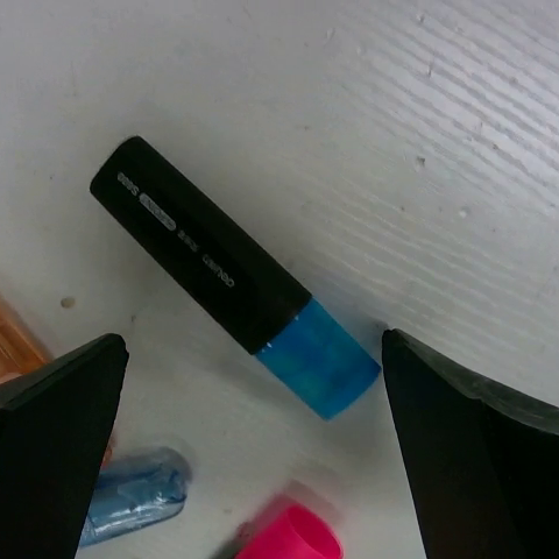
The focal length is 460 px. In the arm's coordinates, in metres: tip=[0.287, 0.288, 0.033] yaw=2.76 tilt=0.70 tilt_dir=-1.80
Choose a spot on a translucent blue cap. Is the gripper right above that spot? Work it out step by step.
Translucent blue cap: pixel (311, 355)
Going straight down, the gripper lands at: (252, 342)
Error right in the picture ≈ 0.019 m
Error up in the picture ≈ 0.000 m
Picture right, in the arm's axes = (cos(yaw), sin(yaw)) = (cos(2.76), sin(2.76)) = (-0.928, 0.372)
Picture up, in the arm's axes = (-sin(yaw), cos(yaw)) = (-0.372, -0.928)
Move = error right × picture right + error up × picture up = 0.019 × (-0.928, 0.372) + 0.000 × (-0.372, -0.928) = (-0.018, 0.007) m
Target = tip + move = (0.287, 0.288) + (-0.018, 0.007) = (0.269, 0.295) m
Distance to move = √((-0.018)² + 0.007²) = 0.019 m
Lined up (within 0.02 m)? 0.019 < 0.02, so yes
